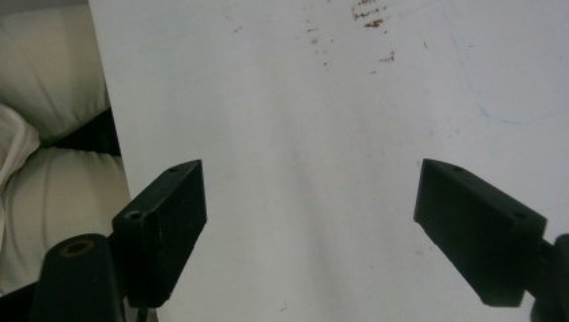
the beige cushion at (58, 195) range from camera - 367 mm
